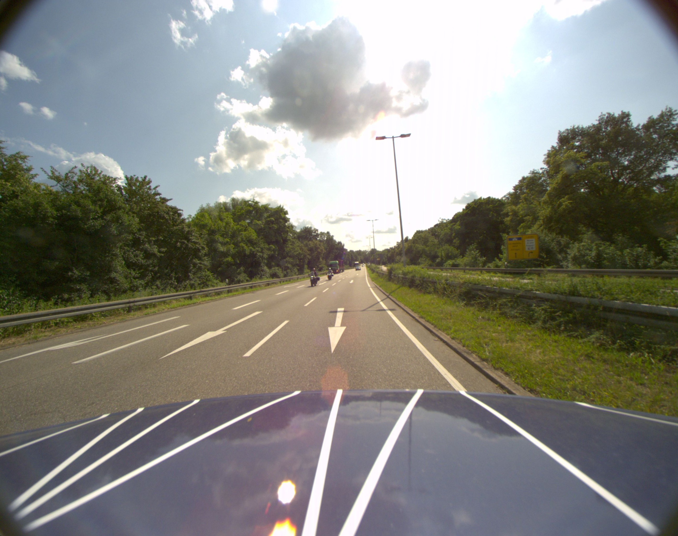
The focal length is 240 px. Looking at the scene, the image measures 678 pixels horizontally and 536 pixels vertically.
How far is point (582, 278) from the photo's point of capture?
1529cm

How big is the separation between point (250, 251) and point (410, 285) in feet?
84.2

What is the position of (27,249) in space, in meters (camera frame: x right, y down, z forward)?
(-12.83, -0.88, 9.75)

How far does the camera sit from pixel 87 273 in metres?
11.6

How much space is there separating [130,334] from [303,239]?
222ft

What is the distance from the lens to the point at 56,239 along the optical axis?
10.1 metres

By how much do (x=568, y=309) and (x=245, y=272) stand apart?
3152cm

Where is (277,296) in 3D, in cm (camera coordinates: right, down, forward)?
(-423, 175, 1611)

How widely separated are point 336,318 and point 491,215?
248ft

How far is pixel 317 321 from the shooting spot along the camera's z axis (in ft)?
25.3

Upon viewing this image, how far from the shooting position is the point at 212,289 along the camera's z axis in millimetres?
16578

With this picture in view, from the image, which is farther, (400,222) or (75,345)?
(400,222)

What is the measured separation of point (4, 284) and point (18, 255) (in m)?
1.43

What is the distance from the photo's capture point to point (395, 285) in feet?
56.6

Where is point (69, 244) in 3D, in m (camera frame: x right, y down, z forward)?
(-14.04, -1.34, 12.33)

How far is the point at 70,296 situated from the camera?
10.8 meters

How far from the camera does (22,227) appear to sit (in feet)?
31.4

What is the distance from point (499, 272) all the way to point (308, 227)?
58.2 metres

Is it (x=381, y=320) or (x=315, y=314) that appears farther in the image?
(x=315, y=314)

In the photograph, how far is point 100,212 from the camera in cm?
1173

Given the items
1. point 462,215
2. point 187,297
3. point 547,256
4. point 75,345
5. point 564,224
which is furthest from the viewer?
point 462,215

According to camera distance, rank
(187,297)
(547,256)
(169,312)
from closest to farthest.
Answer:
(169,312)
(187,297)
(547,256)

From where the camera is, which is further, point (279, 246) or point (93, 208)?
point (279, 246)
